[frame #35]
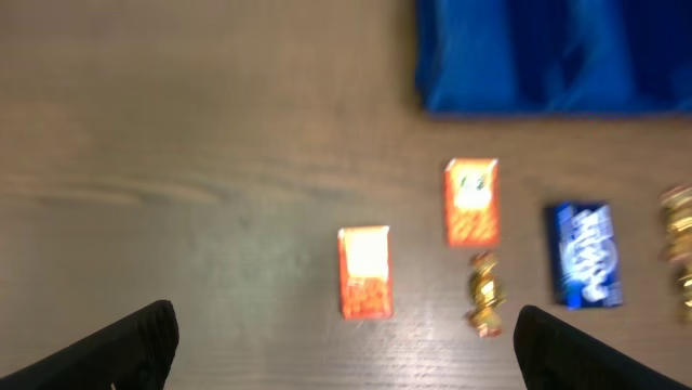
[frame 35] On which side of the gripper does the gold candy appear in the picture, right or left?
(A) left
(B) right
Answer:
B
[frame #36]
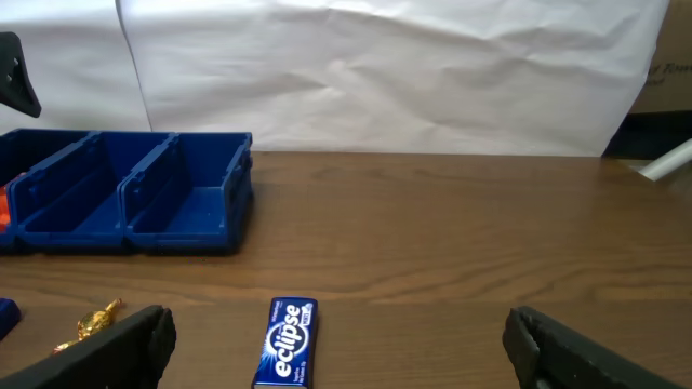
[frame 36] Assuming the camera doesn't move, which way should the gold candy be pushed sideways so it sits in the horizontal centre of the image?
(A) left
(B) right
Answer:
B
